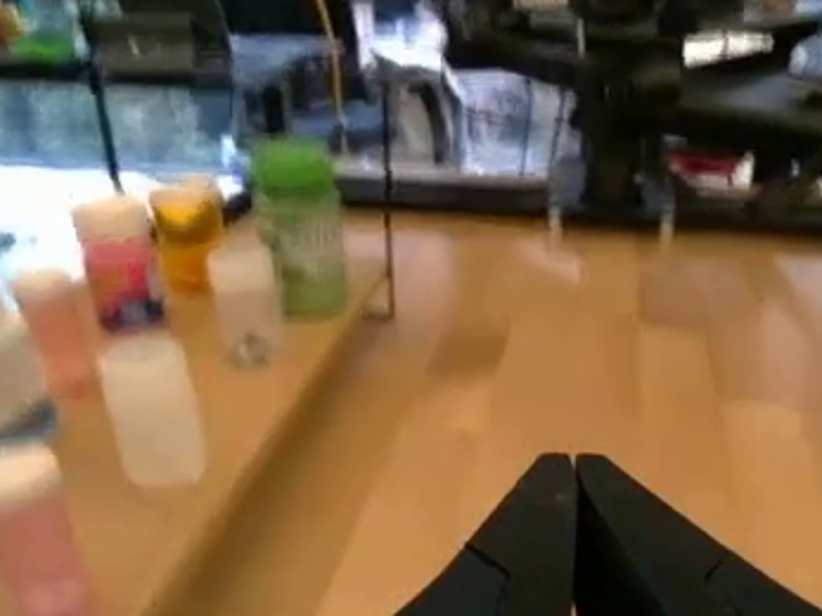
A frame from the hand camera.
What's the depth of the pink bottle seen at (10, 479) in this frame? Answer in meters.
Around 0.243 m.
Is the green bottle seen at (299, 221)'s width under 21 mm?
No.
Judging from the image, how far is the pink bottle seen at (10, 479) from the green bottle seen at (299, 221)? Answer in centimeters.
Around 24.6 cm.
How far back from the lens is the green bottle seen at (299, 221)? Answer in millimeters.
Around 455 mm.
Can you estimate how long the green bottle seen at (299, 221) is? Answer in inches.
Around 4.3 in.
